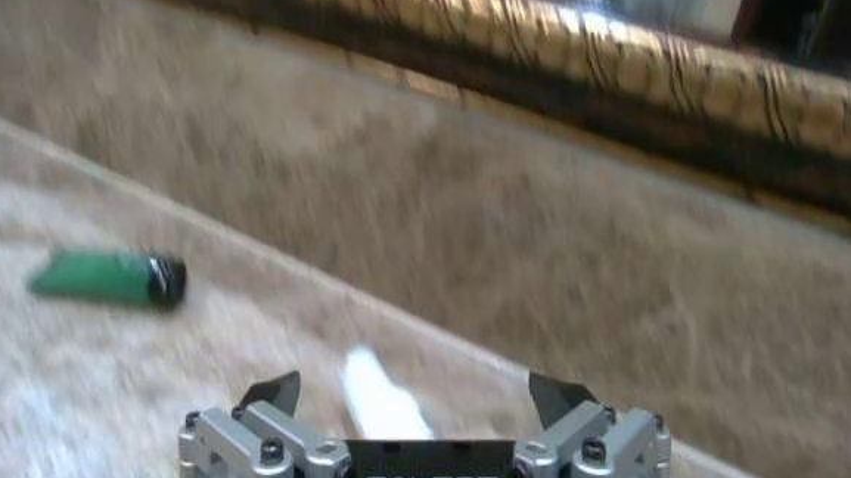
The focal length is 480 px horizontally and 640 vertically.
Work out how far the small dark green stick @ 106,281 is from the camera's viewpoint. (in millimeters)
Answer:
Maybe 318 mm.
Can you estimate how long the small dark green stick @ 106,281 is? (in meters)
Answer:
Probably 0.10 m.
